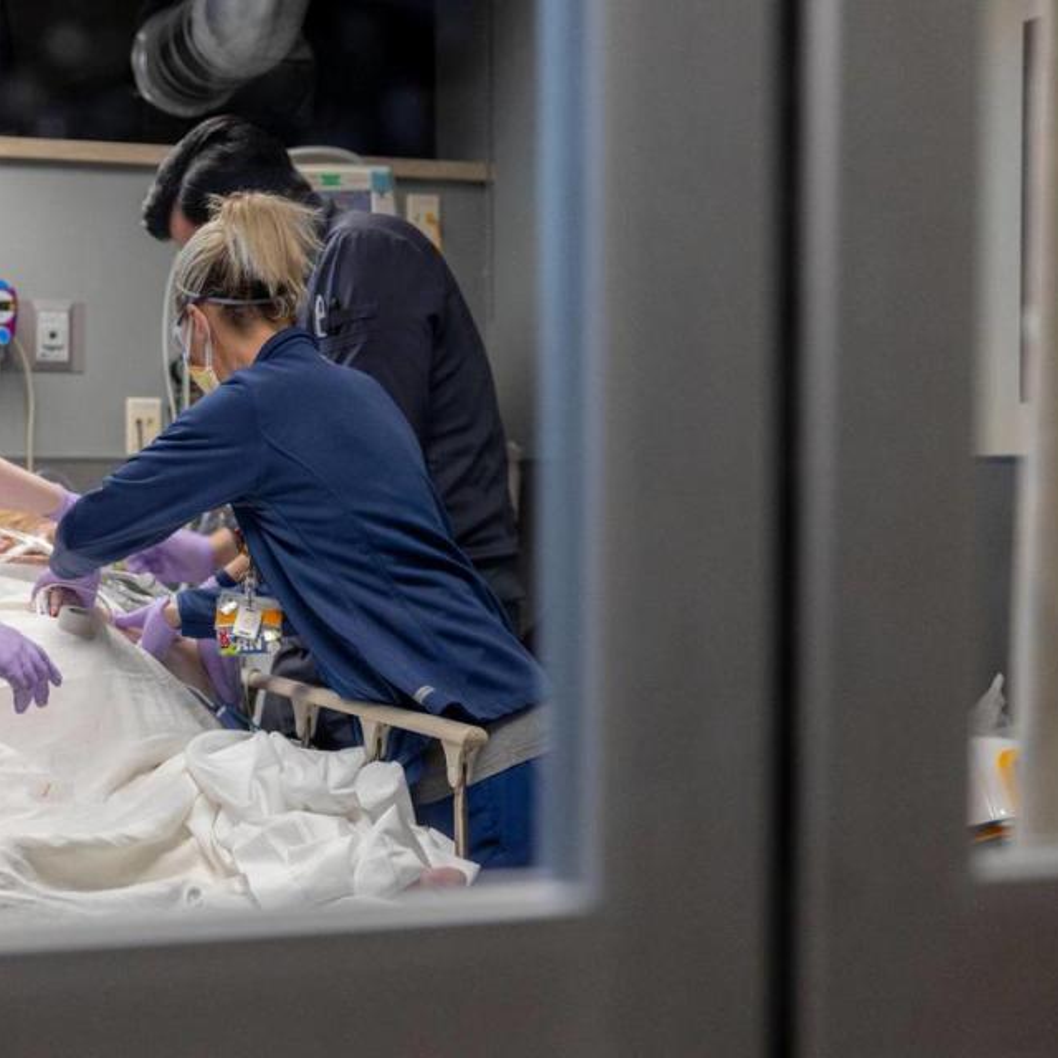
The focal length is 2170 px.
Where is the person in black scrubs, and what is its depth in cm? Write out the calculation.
Location: (376, 329)
Edge pixels: (207, 121), (524, 637)
Size in the image = √((524 - 207)² + (637 - 121)²) = 606 px
Physical size ≈ 120.5 cm
Depth = focal length · physical size / size in the image = 2170 · 120.5 / 606 = 431.5 cm
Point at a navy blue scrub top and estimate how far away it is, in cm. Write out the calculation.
Location: (319, 533)
Edge pixels: (171, 427), (541, 691)
Size in the image = √((541 - 171)² + (691 - 427)²) = 455 px
Physical size ≈ 71.6 cm
Depth = focal length · physical size / size in the image = 2170 · 71.6 / 455 = 341.5 cm
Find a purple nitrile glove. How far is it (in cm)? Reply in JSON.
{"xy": [7, 658], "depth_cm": 355.8}
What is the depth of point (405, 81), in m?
5.69
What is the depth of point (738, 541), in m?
2.16
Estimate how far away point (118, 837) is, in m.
3.16
